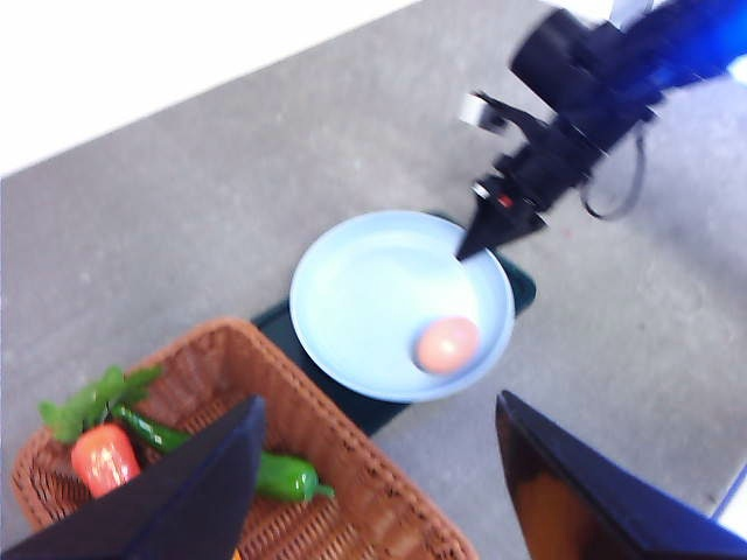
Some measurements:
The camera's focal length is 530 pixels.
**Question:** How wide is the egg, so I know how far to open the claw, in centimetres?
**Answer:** 5.7 centimetres.

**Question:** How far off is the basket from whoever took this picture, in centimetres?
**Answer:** 45.8 centimetres.

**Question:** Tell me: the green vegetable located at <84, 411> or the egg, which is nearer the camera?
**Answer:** The green vegetable.

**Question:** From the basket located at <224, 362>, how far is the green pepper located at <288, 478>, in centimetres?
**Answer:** 12.6 centimetres.

